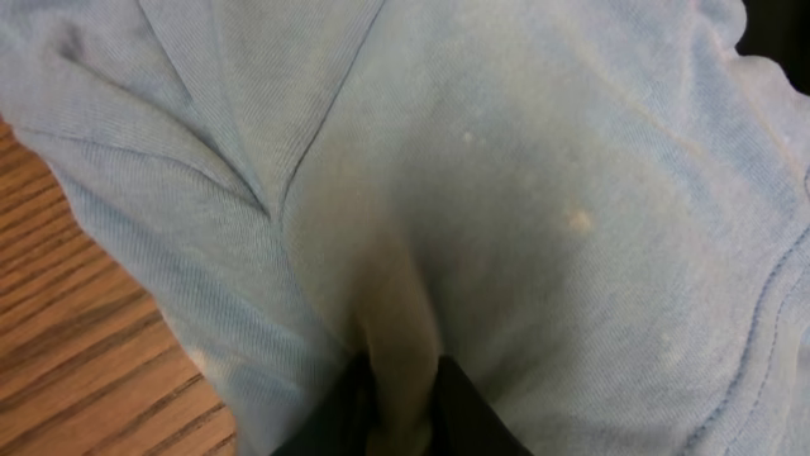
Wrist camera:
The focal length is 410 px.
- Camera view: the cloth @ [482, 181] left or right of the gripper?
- right
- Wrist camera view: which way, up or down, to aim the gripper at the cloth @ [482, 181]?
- up
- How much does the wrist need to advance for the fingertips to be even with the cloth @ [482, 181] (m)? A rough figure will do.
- approx. 0.03 m
